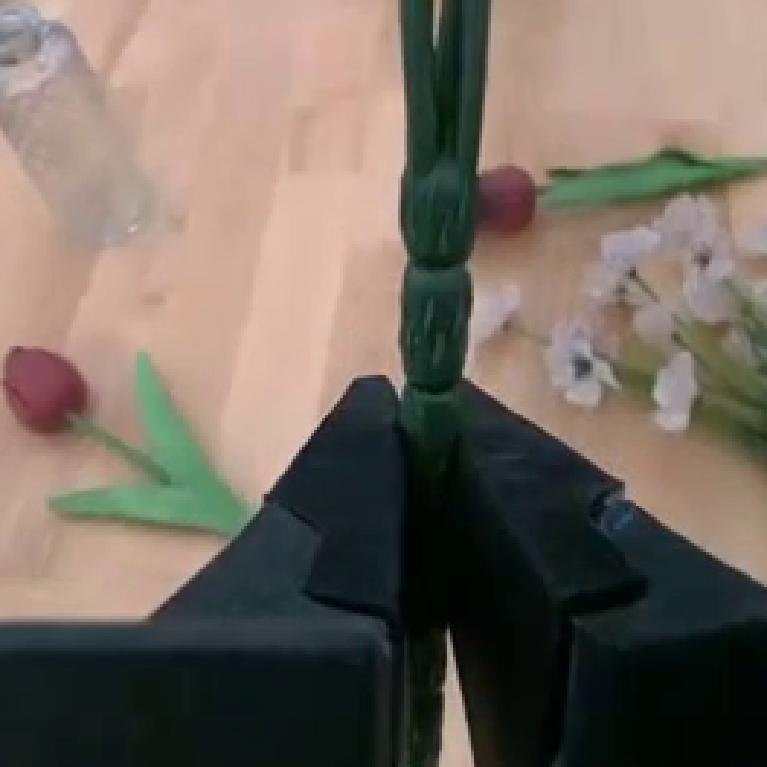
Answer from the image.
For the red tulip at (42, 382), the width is 3.8 centimeters.
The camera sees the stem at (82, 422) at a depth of 45.0 centimeters.
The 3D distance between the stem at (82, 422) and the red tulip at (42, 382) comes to 2.7 centimeters.
